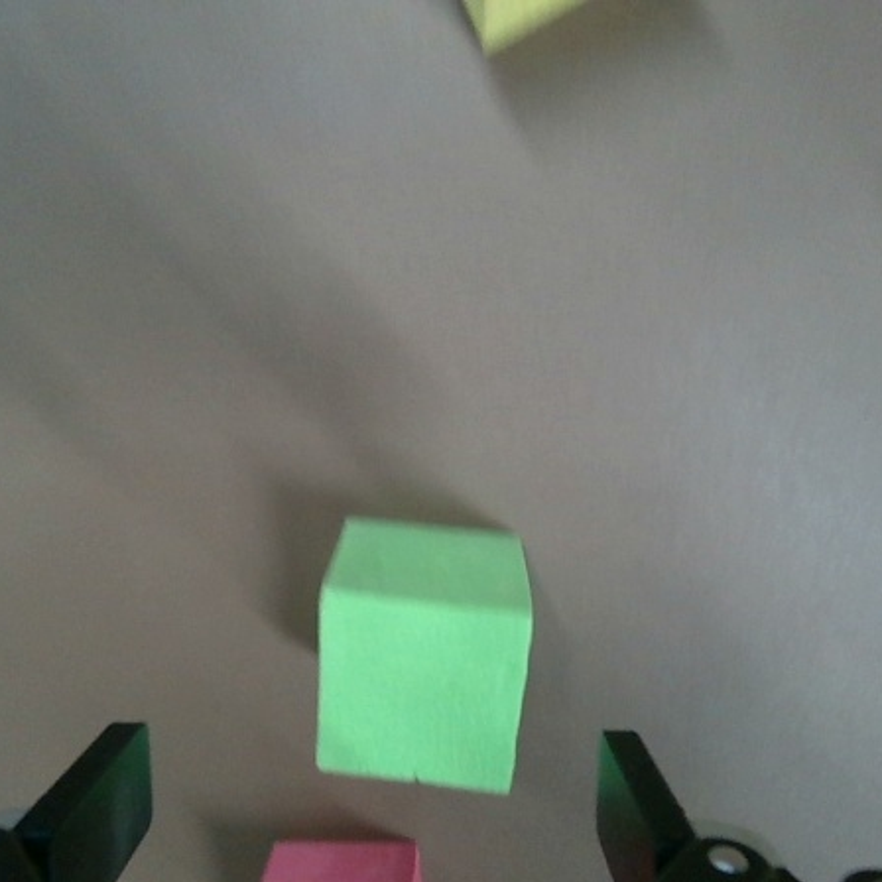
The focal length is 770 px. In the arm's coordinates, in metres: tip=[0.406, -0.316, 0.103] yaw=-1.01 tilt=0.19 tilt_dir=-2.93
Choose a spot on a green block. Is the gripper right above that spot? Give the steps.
Green block: at (424, 601)
Spot straight below the gripper: (398, 655)
Offset right in the picture ≈ 0.007 m
Offset up in the picture ≈ 0.015 m
Picture right, in the arm's axes = (cos(yaw), sin(yaw)) = (cos(-1.01), sin(-1.01)) = (0.532, -0.847)
Picture up, in the arm's axes = (-sin(yaw), cos(yaw)) = (0.847, 0.532)
Move = offset right · picture right + offset up · picture up = 0.007 · (0.532, -0.847) + 0.015 · (0.847, 0.532) = (0.016, 0.002) m
Goal = tip + move = (0.406, -0.316) + (0.016, 0.002) = (0.422, -0.314) m
Length of the move = √(0.016² + 0.002²) = 0.016 m
Lined up (within 0.02 m)? 0.016 < 0.02, so yes
